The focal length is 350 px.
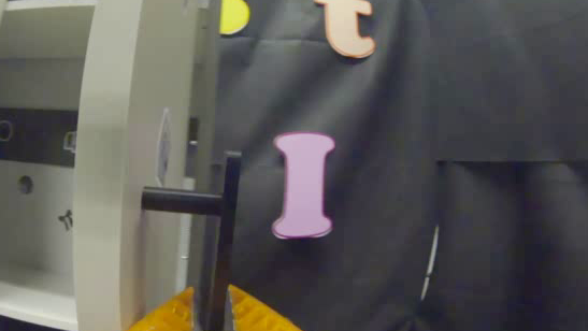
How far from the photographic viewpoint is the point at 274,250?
2.923 ft

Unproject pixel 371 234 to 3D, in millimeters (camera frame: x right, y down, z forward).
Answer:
(230, 221, 958)

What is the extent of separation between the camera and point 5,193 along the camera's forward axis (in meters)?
0.516

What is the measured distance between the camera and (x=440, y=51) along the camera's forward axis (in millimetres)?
960

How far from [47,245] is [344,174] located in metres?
0.750

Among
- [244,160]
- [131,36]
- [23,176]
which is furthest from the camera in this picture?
[244,160]

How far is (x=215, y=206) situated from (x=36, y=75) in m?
0.654

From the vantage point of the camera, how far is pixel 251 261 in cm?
87.6

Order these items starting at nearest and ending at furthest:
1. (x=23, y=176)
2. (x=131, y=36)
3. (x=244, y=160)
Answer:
(x=131, y=36) < (x=23, y=176) < (x=244, y=160)

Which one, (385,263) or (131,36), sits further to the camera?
(385,263)

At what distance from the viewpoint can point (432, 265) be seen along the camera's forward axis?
99.1 cm

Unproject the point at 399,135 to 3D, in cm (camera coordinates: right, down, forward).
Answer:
(31.1, -9.3, 97.1)

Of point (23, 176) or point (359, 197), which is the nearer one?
point (23, 176)

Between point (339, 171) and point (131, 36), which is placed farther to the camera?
point (339, 171)

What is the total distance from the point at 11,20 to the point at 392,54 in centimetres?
96.2

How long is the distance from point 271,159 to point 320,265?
36.4cm

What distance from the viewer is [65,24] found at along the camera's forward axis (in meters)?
0.349

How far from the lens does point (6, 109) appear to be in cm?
50.4

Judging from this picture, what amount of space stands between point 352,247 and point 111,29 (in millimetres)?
945

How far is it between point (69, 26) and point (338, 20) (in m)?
0.776

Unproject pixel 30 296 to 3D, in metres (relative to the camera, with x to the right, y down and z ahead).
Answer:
(-0.381, 0.237, 0.373)

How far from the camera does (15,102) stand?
20.03 inches

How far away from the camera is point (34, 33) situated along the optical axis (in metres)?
0.367
